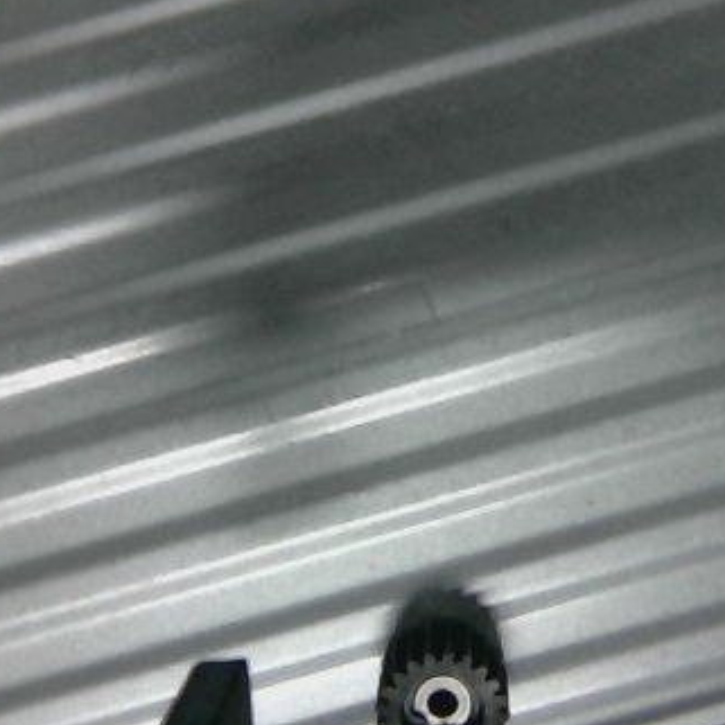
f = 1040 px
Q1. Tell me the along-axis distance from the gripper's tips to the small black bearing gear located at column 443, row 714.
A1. Looks like 8 mm.

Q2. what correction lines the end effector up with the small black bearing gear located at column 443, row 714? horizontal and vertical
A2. 18 mm left and 8 mm down in the gripper frame.

